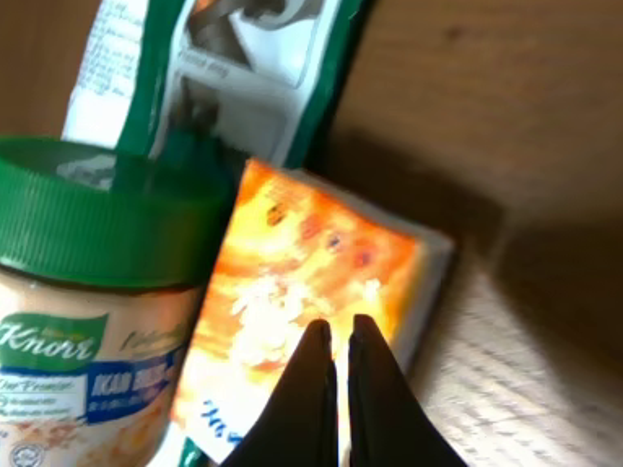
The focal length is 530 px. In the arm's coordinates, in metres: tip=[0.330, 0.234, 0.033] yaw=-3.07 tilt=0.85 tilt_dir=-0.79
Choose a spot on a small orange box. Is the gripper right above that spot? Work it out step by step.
Small orange box: at (306, 295)
Where the gripper would land: (437, 339)
Offset right in the picture ≈ -0.018 m
Offset up in the picture ≈ 0.011 m
Picture right, in the arm's axes = (cos(yaw), sin(yaw)) = (cos(-3.07), sin(-3.07)) = (-0.997, -0.072)
Picture up, in the arm's axes = (-sin(yaw), cos(yaw)) = (0.072, -0.997)
Move = offset right × picture right + offset up × picture up = -0.018 × (-0.997, -0.072) + 0.011 × (0.072, -0.997) = (0.019, -0.010) m
Target = tip + move = (0.330, 0.234) + (0.019, -0.010) = (0.349, 0.224) m
Distance to move = √(0.019² + (-0.010)²) = 0.021 m
Lined up (within 0.02 m)? 0.021 ≥ 0.02, so no
